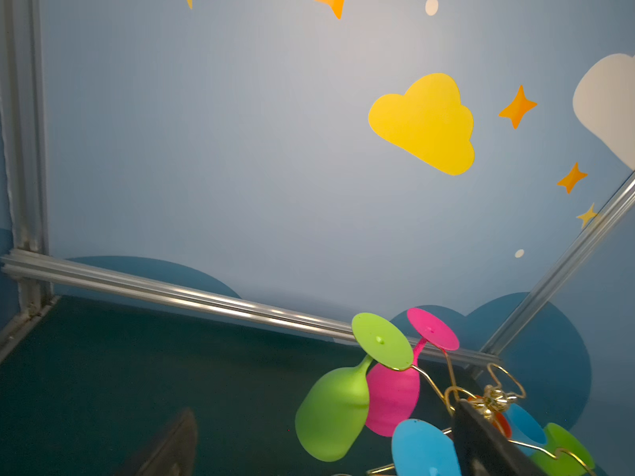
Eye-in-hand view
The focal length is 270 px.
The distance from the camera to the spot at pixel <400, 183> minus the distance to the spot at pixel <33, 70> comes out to 168 mm.
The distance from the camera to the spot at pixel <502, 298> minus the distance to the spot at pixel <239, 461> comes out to 392 mm.
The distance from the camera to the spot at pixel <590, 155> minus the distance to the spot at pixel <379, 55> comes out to 153 mm.
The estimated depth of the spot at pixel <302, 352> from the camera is 611 mm.
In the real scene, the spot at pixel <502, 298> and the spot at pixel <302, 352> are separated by 614 mm, point to point.
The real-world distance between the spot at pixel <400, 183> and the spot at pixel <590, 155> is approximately 453 mm.
